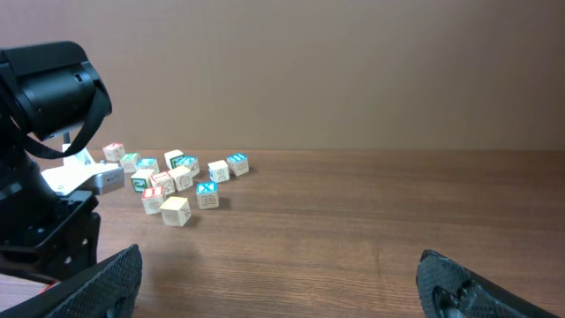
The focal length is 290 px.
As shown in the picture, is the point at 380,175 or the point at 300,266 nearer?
the point at 300,266

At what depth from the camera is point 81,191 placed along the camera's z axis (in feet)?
0.83

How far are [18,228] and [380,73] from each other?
21.66 inches

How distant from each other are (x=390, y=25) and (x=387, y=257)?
15.61 inches

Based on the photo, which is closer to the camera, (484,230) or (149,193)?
(484,230)

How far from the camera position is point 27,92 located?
0.19 m

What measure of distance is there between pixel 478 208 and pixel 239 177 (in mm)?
379

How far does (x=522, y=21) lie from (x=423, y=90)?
0.18 metres

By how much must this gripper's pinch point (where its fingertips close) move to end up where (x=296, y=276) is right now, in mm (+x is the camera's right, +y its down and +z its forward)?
(18, 96, 220)

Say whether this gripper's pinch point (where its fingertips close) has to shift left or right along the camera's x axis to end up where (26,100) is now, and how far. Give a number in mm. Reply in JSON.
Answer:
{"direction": "left", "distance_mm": 170}

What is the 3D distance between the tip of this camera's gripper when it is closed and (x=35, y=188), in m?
0.22

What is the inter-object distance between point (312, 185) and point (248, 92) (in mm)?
242

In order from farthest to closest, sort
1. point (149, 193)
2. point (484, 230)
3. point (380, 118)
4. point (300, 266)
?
point (380, 118), point (149, 193), point (484, 230), point (300, 266)

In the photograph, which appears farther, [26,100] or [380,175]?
[380,175]

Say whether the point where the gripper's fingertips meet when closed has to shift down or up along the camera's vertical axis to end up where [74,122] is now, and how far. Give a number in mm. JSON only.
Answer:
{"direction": "up", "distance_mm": 62}

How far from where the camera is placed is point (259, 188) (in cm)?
48.7

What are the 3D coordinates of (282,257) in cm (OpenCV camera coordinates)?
(0.4, 11.9, 34.3)

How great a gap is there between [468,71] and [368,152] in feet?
0.76

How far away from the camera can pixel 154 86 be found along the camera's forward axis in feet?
2.00

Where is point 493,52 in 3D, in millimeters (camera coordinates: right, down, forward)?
(379, -187, 501)

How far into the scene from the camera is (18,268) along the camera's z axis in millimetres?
213

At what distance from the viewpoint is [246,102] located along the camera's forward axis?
23.65 inches

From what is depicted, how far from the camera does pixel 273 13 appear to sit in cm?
51.9

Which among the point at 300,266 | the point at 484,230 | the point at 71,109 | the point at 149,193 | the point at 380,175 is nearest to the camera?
the point at 71,109

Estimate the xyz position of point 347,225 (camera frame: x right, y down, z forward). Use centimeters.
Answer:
(9.2, 9.2, 38.9)

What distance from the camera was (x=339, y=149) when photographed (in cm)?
61.4

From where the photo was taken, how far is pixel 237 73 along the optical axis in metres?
0.57
